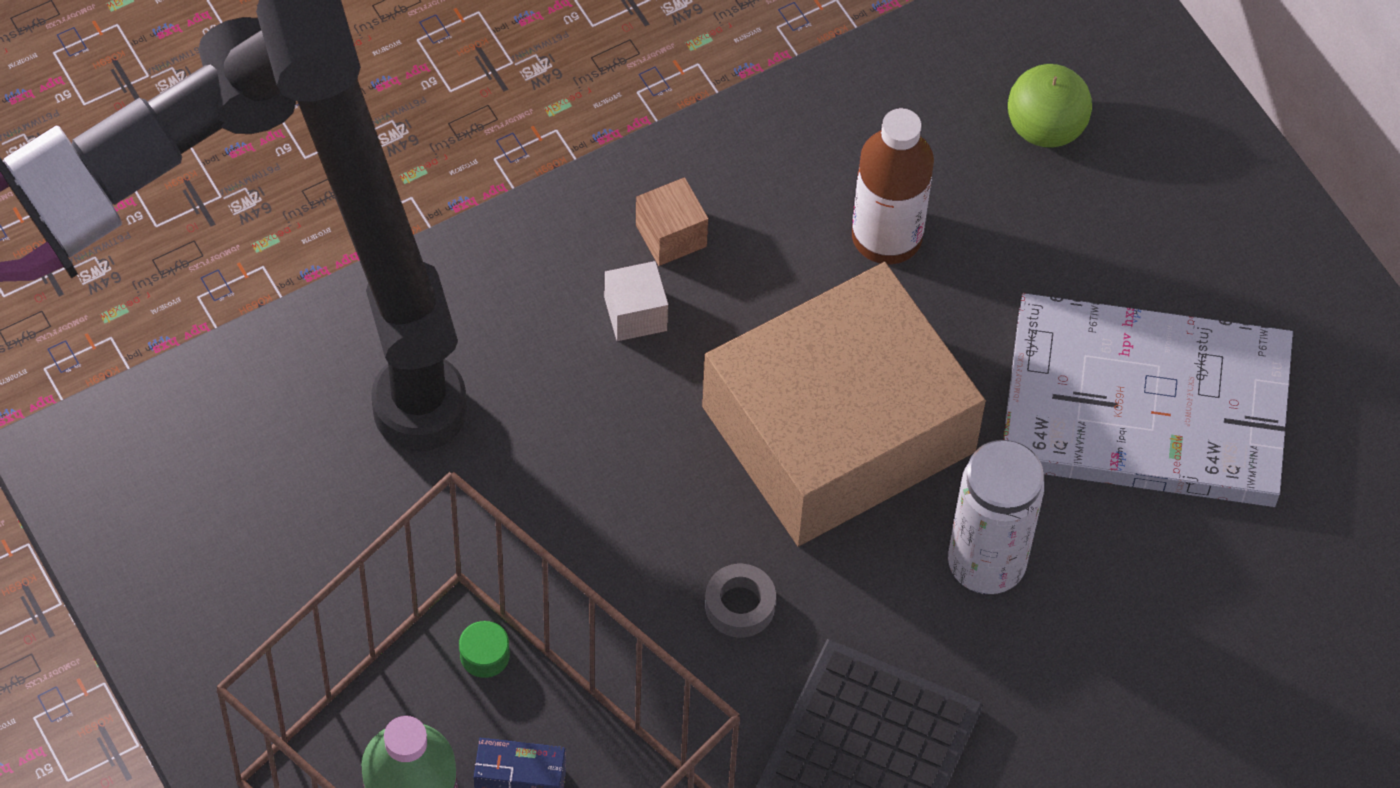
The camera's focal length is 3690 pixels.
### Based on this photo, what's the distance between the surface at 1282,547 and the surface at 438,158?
153 cm

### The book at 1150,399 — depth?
294 cm

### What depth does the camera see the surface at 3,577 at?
391 cm

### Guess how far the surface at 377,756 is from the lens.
265 cm

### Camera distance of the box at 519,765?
275 cm

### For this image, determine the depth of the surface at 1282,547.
291 cm

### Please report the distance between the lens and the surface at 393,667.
284 cm

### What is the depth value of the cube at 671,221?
299 cm

